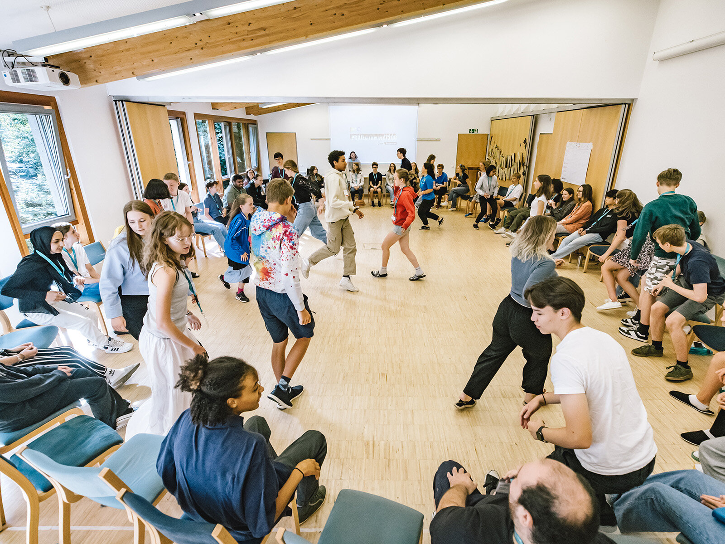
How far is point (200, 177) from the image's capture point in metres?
10.8

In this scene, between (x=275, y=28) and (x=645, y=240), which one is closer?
(x=645, y=240)

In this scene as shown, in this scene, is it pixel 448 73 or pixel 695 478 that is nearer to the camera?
pixel 695 478

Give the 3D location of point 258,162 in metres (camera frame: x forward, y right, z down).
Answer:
(15.74, -4.37, -4.61)

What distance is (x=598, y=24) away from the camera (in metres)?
5.58

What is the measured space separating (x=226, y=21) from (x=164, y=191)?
2.39 meters

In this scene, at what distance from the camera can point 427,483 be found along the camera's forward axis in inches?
90.8

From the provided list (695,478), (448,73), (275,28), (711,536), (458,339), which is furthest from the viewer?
(448,73)

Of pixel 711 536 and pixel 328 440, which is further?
pixel 328 440

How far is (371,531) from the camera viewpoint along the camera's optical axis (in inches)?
58.2

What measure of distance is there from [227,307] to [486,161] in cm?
997

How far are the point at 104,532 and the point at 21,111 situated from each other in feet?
17.2

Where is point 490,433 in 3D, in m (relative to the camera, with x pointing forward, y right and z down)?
(2.68, 0.95, 1.19)

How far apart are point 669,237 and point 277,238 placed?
3.36m

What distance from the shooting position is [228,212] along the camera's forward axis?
6687 mm

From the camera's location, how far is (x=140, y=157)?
652cm

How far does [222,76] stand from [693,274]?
6.71 metres

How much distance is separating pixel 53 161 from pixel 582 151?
29.0 ft

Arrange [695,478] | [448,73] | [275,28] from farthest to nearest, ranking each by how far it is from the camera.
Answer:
[448,73] > [275,28] > [695,478]

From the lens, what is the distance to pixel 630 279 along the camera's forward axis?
4.49 meters

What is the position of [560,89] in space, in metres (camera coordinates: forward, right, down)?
(5.86, 3.23, -2.96)

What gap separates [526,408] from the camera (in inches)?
77.7

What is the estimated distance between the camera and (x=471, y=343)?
12.8ft
